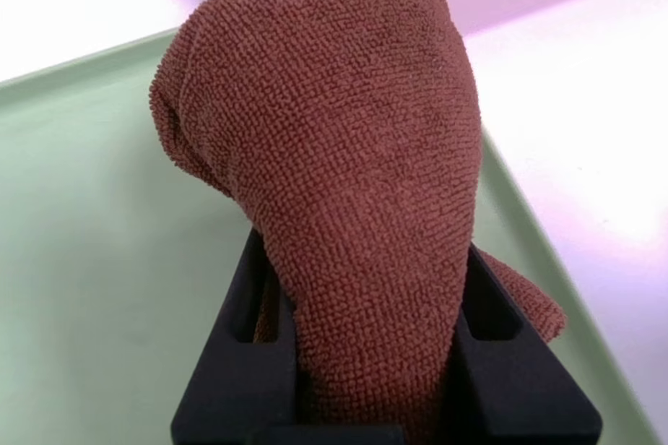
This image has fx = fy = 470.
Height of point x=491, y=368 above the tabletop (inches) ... 4.7
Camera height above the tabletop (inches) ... 7.7
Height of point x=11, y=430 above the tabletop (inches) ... 0.0
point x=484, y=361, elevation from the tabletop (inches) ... 4.7
